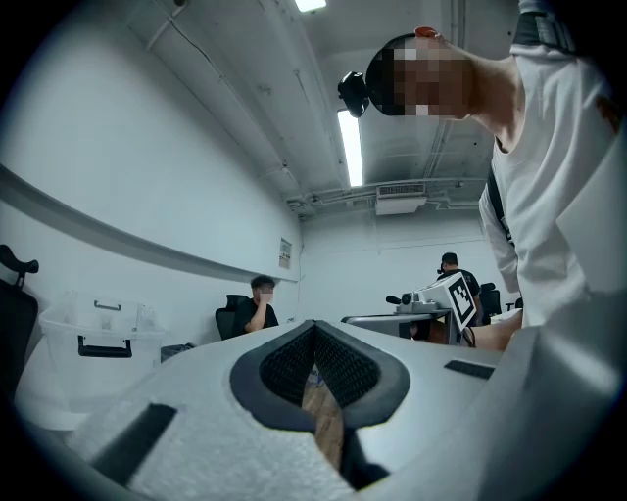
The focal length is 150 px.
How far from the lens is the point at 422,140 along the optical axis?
4.830ft

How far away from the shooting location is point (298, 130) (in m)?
1.597

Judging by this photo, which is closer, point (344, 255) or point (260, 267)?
point (260, 267)

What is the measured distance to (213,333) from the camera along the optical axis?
1331 mm

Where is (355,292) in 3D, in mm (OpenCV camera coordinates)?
(768, 806, 2557)

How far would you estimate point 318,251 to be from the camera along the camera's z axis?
3004 mm

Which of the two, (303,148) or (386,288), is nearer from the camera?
(303,148)

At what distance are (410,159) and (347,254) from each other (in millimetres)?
1983

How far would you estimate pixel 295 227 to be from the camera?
2.995 metres

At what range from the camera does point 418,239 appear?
238.7cm

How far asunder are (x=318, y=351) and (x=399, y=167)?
2.751 meters

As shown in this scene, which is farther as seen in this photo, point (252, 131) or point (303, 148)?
point (303, 148)

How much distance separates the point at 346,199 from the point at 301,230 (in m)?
1.182

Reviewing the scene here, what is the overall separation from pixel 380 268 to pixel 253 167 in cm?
266.6

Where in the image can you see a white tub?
(99, 342)

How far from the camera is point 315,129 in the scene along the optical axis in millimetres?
1574

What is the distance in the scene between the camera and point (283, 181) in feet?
7.817

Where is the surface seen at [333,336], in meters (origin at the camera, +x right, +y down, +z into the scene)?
(0.013, 0.057, 0.086)
